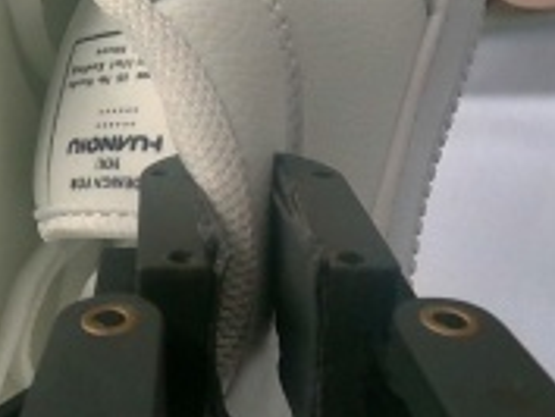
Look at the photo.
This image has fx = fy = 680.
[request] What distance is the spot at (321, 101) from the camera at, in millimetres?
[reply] ~128 mm
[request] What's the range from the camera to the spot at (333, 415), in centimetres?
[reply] ~8.3 cm
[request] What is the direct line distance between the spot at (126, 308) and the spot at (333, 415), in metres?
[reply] ~0.028 m
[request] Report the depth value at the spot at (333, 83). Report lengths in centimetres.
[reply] ~13.1 cm
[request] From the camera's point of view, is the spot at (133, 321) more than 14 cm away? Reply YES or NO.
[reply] NO
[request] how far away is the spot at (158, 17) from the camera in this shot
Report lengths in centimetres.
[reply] ~9.7 cm
